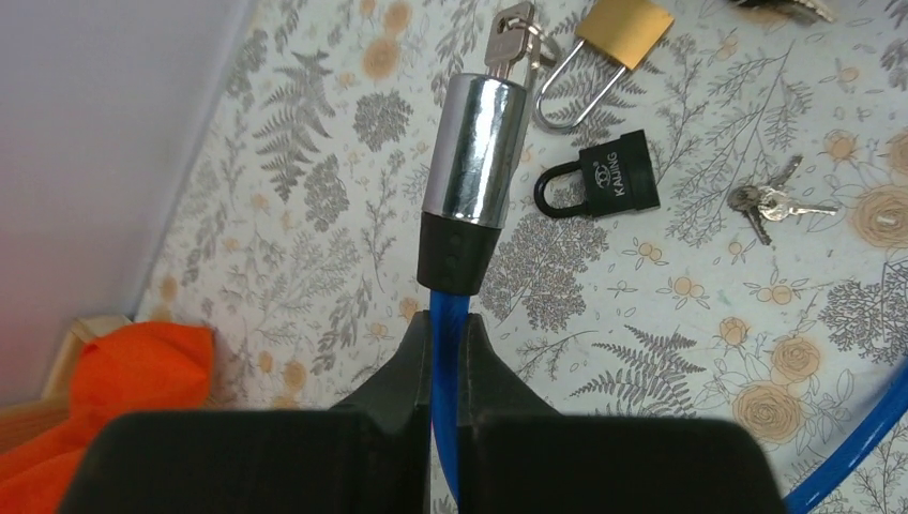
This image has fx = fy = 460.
1. Determine the physical width of the black padlock at column 613, row 165. In centimeters, please. Reply in plain English.
Roughly 5.1 centimetres.
2. Need depth of the gold padlock at column 622, row 27 from the camera. In centimeters, please. Reply in plain English.
About 33.9 centimetres.
3. Measure longest side of the black padlock at column 613, row 165. In centimeters, please. Reply in plain English.
8.7 centimetres.
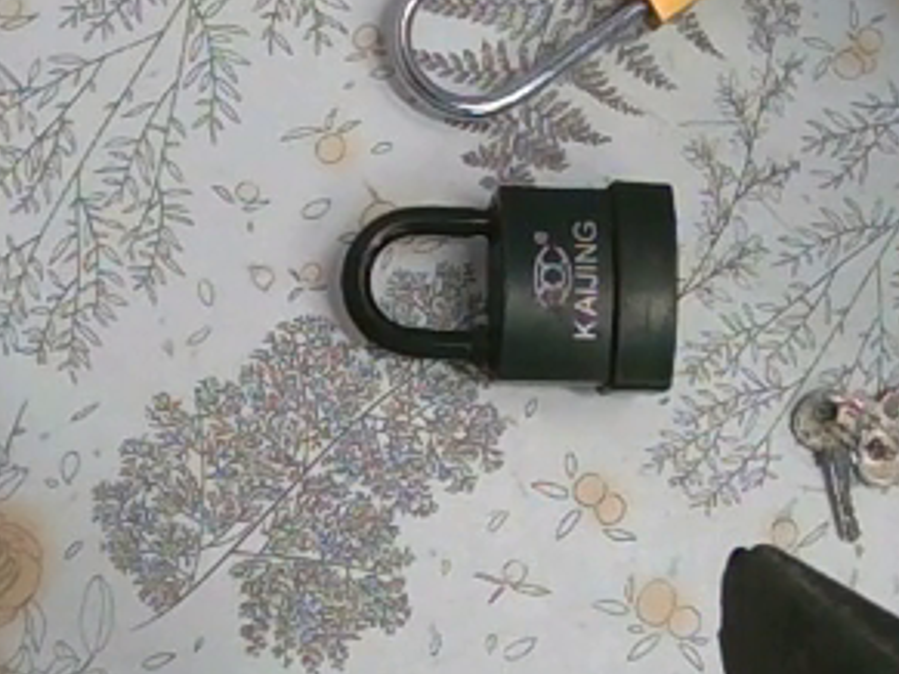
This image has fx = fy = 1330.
4. Need depth of the black padlock from the camera. In centimeters, please. Reply in plain English.
About 35.2 centimetres.
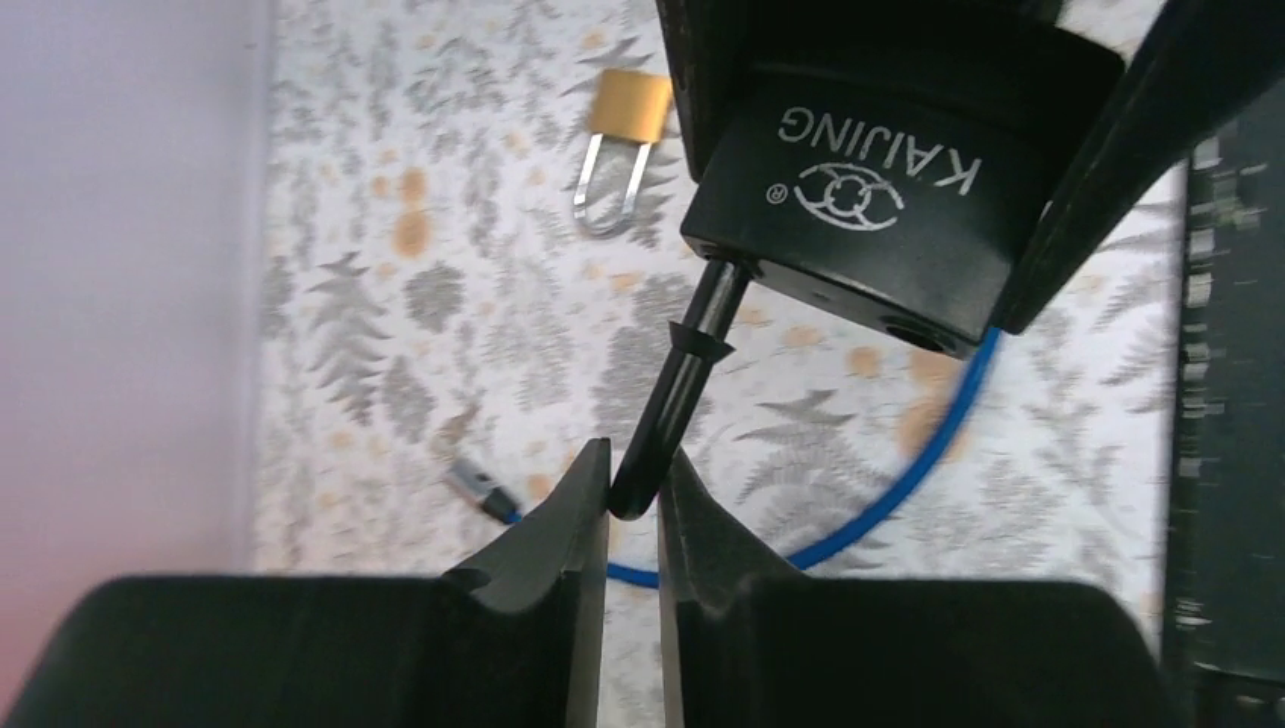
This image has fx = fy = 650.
5. Need depth of the brass padlock from the camera. In centimeters, please. Reply in plain English.
About 44.8 centimetres.
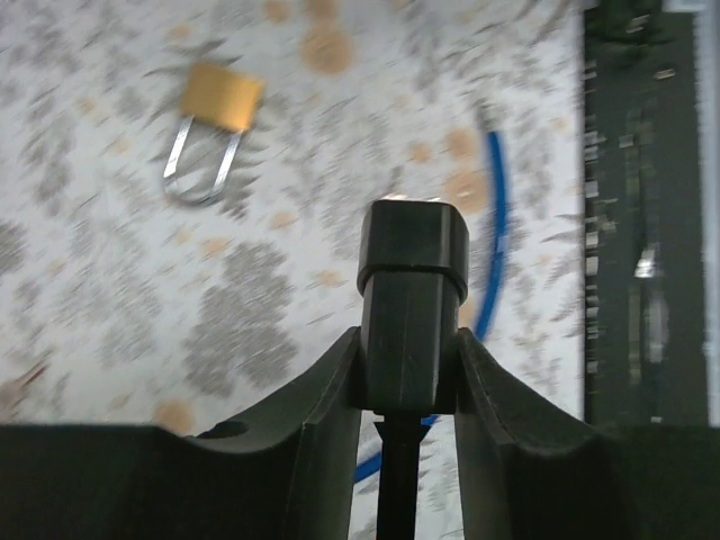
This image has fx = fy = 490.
6. Need depth of the brass padlock from the camera. In centimeters, please. Reply in plain English.
About 38.9 centimetres.
